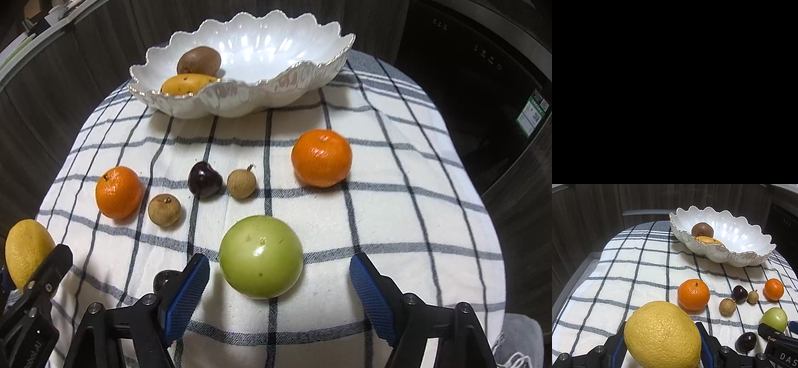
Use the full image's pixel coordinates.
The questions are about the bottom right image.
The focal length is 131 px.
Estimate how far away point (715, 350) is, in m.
0.07
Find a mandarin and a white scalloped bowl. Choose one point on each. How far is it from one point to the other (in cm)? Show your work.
Mandarin: pixel (693, 294), depth ≈ 16.9 cm
White scalloped bowl: pixel (744, 236), depth ≈ 32.3 cm
Gap in the image plane ≈ 27.9 cm
Depth gap = 32.3 - 16.9 = 15.4 cm
Total distance = √(gap in the image plane² + depth gap²) = √(27.9² + 15.4²) = 31.9 cm
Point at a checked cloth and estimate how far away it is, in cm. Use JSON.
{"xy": [643, 266], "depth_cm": 25.9}
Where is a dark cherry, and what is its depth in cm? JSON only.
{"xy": [739, 293], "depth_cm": 18.8}
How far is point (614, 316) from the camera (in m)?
0.18
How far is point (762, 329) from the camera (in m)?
0.13
